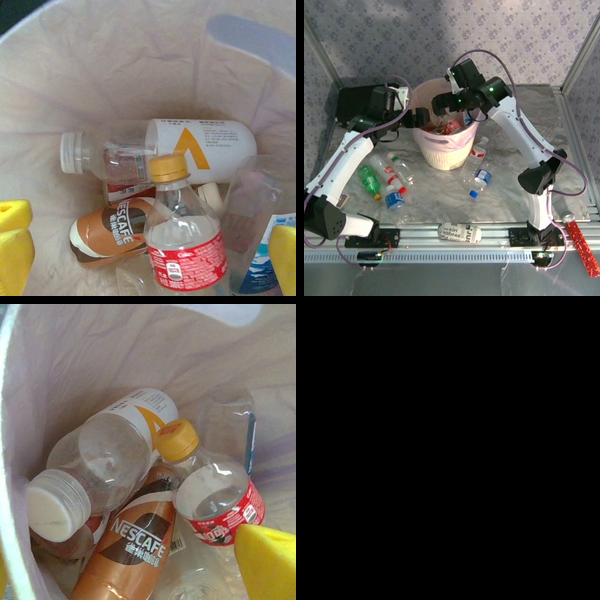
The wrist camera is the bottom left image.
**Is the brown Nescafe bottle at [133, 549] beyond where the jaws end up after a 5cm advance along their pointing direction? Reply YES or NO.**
YES

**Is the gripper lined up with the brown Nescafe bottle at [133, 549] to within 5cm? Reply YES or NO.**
NO

